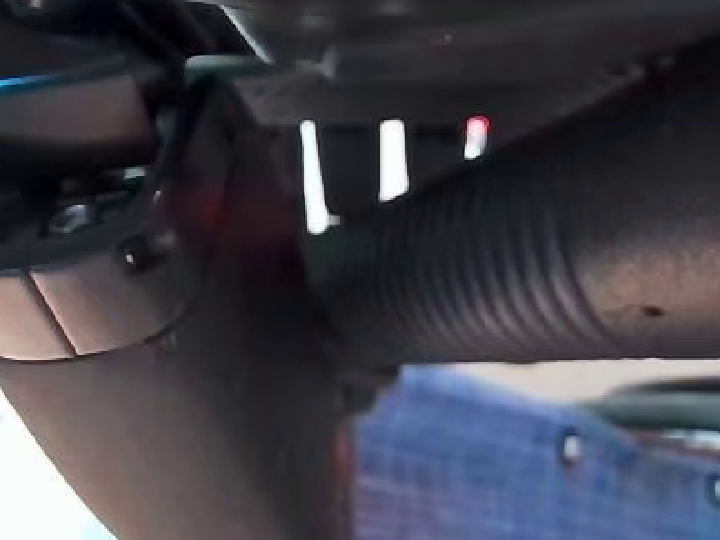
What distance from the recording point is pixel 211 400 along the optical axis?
67 mm

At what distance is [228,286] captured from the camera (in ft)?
0.21

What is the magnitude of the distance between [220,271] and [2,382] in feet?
0.09

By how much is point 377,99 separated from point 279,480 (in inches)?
2.18

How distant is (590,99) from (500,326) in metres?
0.03

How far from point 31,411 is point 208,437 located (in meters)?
0.02

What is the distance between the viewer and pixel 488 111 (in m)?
0.08

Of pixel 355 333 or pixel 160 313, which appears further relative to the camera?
pixel 355 333

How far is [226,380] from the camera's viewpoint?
0.07 meters

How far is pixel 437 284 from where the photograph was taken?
7.5 centimetres

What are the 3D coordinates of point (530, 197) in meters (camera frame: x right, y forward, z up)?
(0.021, 0.067, 0.009)

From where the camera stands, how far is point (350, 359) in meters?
0.09

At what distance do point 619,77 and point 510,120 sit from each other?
0.02 meters

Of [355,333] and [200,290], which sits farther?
[355,333]

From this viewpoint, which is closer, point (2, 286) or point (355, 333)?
point (2, 286)

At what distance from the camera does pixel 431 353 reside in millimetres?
82

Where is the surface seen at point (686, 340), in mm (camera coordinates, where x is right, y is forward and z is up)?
(37, 62, -8)

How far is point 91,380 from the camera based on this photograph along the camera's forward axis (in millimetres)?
63

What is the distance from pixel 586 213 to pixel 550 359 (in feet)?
0.07

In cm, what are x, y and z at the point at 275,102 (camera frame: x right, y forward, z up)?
(-1.1, 7.2, 2.2)

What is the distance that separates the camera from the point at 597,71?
0.06 m
